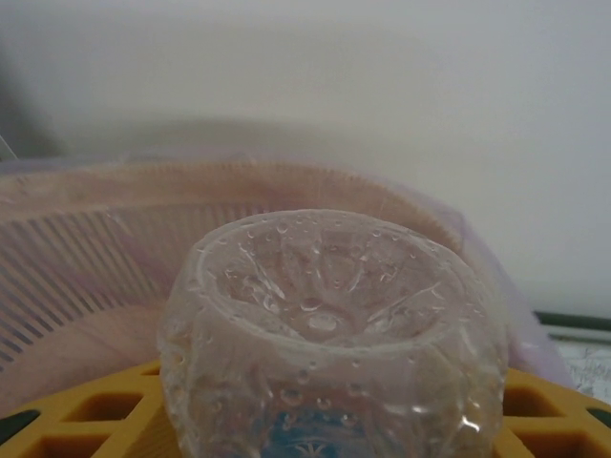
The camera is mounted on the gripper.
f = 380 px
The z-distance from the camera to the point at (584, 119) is 26.3 cm.
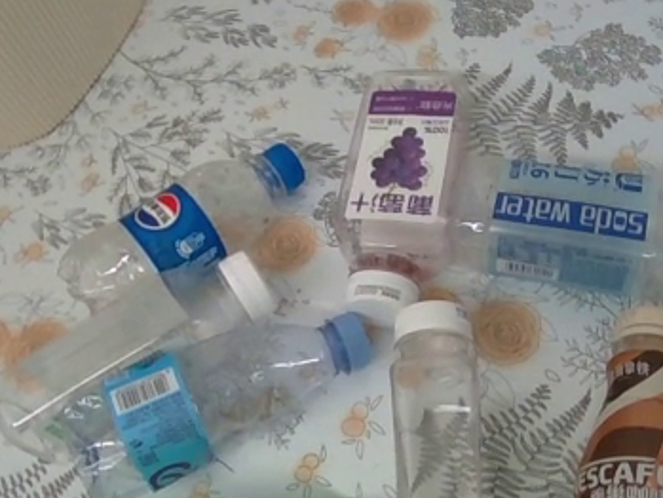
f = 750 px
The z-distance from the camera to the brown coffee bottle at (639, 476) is 30.9 cm.
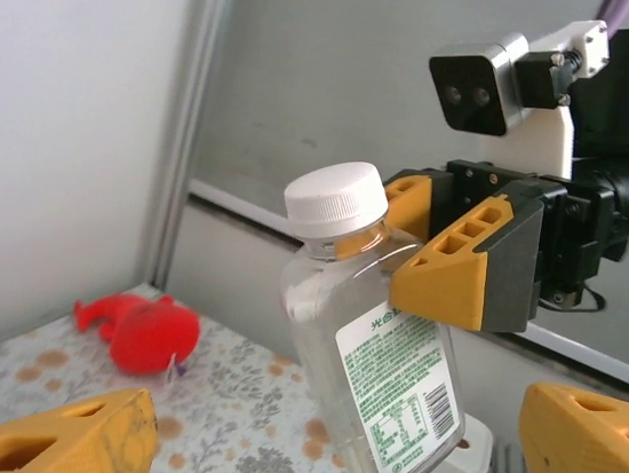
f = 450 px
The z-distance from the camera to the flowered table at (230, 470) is 56.3 cm.
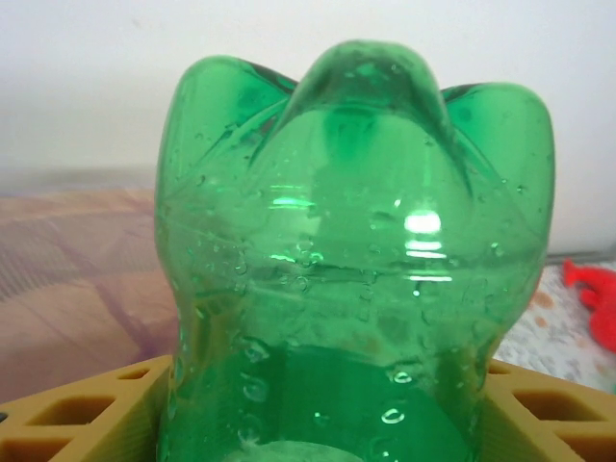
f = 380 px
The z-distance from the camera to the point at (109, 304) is 39.7 cm.
